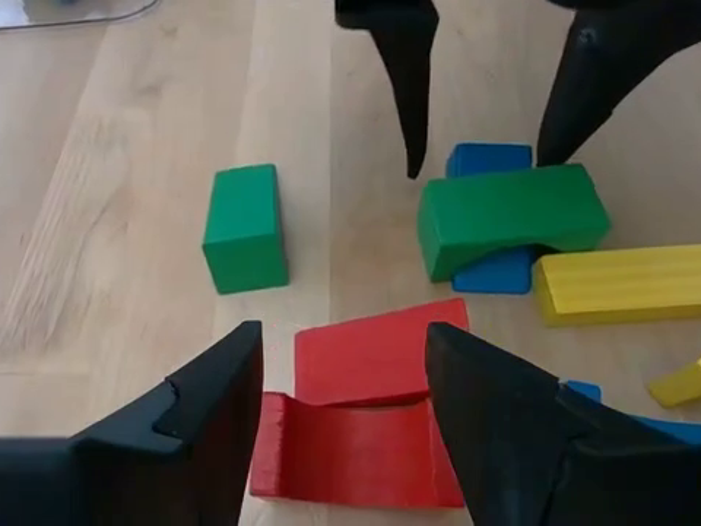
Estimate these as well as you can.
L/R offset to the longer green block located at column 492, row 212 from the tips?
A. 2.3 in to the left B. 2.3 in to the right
B

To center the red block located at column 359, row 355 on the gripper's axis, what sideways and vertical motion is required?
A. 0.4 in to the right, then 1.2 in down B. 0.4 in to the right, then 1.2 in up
A

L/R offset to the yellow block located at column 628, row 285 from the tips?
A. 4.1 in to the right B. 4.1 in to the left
A

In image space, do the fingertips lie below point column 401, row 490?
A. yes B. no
B

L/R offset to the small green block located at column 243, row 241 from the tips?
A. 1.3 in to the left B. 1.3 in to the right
A

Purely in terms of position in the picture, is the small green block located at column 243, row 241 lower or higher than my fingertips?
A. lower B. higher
B

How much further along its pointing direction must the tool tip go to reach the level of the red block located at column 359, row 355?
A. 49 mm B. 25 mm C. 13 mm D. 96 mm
A

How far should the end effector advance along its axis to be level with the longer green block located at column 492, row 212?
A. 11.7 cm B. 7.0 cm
B

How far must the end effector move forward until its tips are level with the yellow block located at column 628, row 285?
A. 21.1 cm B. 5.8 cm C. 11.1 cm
B

